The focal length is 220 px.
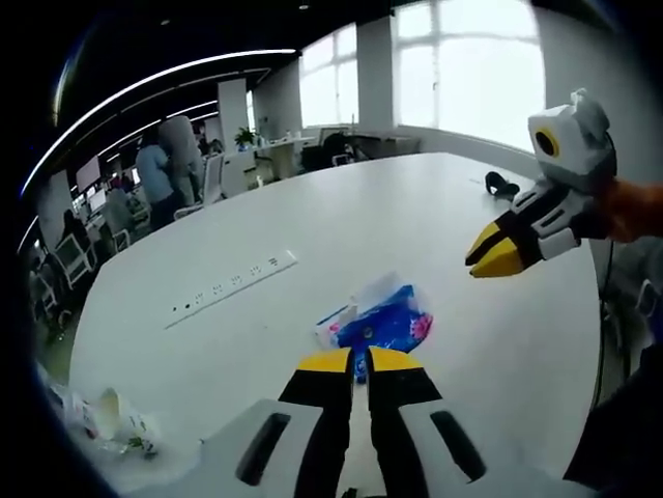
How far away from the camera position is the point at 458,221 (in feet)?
1.725

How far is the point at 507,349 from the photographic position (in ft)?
0.750

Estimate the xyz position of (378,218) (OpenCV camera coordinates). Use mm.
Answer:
(65, -94, 548)

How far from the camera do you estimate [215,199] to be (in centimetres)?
157.6

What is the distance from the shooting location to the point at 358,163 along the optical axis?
109.1 centimetres

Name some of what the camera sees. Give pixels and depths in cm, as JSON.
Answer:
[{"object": "white table", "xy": [414, 228], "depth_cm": 49.9}, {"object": "blue tissue pack", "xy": [385, 320], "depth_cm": 27.2}]

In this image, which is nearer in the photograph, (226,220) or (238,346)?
(238,346)

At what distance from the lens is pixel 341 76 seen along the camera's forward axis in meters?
2.525

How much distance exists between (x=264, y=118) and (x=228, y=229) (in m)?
5.956

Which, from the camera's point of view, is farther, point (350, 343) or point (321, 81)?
point (321, 81)

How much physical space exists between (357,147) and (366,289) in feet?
8.272

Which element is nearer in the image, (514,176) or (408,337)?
(408,337)

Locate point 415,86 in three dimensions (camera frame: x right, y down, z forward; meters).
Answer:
(0.708, -1.900, 1.858)

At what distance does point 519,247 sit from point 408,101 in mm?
2653

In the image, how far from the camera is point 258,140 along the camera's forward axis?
8.779 feet

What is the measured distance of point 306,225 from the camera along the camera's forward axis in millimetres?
532

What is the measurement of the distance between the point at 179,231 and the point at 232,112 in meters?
5.231

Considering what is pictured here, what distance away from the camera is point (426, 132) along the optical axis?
6.594 ft
